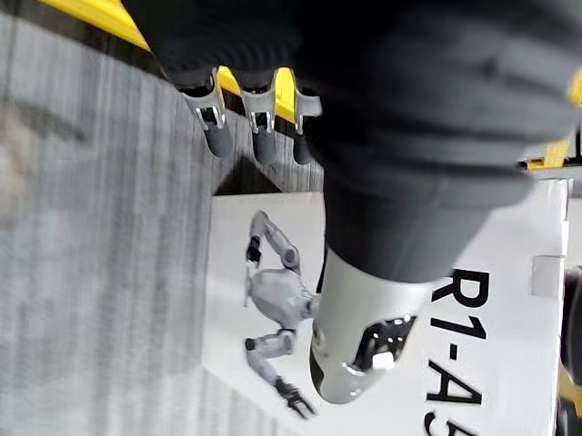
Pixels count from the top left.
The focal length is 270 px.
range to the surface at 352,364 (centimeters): 10.4
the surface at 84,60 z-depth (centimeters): 51.1
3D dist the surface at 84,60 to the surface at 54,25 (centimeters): 6.3
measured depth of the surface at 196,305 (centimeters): 69.2
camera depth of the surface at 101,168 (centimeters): 53.0
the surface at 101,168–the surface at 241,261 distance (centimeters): 32.3
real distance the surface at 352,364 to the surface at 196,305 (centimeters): 66.8
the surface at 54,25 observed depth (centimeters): 47.1
